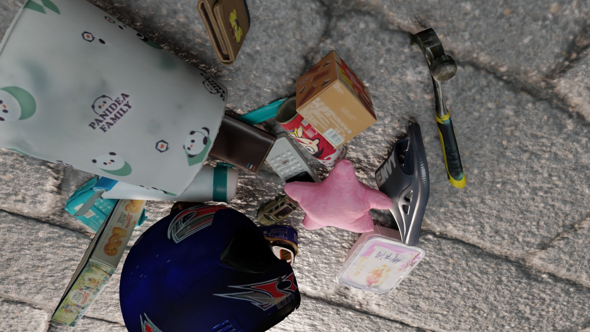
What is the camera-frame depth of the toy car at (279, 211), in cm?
83.7
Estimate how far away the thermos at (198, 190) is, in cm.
72.0
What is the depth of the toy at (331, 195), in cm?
76.3
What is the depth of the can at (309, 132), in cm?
69.6
